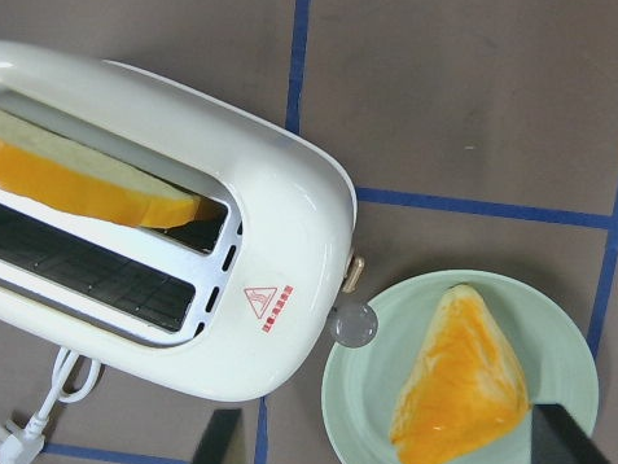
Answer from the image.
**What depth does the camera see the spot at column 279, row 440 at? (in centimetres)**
About 48.7 centimetres from the camera.

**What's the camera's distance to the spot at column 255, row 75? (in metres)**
It's roughly 0.423 metres from the lens.

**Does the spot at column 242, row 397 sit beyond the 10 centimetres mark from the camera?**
Yes

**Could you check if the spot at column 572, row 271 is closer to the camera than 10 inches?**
No

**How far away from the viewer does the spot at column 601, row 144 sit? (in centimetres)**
40.8 centimetres, roughly.

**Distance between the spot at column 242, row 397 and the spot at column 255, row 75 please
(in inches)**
9.0 inches

